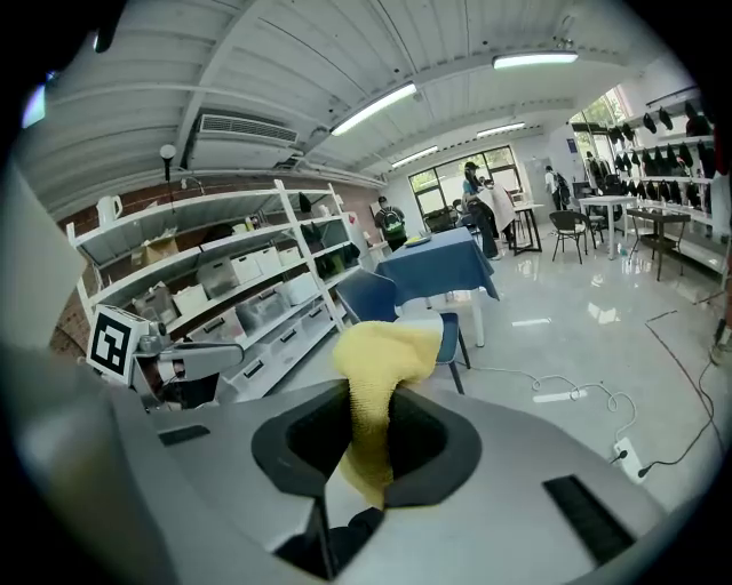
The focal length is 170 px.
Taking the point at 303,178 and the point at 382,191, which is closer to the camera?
the point at 303,178

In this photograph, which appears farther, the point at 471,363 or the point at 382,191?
the point at 382,191

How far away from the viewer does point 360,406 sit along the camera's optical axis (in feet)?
0.30

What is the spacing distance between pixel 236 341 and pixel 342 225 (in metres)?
2.17

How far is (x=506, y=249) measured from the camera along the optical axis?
268.5 cm

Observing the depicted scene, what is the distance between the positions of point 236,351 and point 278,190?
208.7 cm

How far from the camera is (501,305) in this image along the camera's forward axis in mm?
1433

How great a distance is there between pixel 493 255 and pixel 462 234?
2.04 meters

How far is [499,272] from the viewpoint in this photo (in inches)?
79.70

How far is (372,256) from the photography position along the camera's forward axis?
11.259ft

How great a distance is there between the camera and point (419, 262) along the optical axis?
3.339 ft

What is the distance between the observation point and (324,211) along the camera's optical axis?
2288 mm

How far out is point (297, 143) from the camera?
2.16 metres

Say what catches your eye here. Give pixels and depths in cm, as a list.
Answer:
- yellow cloth [378, 367]: 9.4 cm

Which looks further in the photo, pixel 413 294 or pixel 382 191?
pixel 382 191

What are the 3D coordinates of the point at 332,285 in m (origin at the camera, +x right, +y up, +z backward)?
(-0.476, 0.122, -2.200)

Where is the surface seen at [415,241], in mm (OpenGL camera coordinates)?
(369, 419, -1309)

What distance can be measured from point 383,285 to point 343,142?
3296 millimetres
